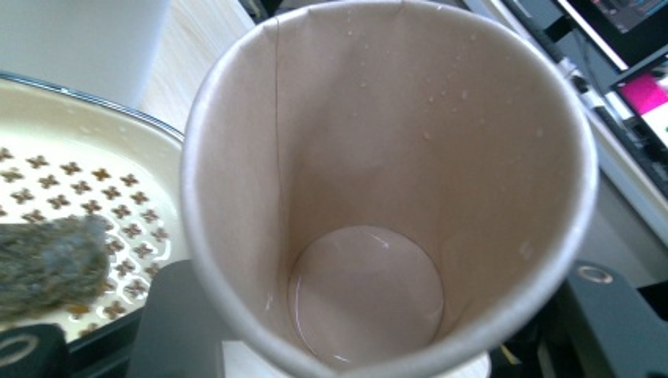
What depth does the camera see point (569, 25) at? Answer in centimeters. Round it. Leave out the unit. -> 149
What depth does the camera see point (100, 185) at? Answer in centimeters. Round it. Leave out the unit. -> 17
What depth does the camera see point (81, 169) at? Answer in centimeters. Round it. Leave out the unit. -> 17
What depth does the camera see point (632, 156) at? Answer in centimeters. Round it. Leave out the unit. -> 126
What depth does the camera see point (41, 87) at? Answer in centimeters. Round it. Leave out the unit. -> 15
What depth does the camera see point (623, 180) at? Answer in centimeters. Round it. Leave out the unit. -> 123
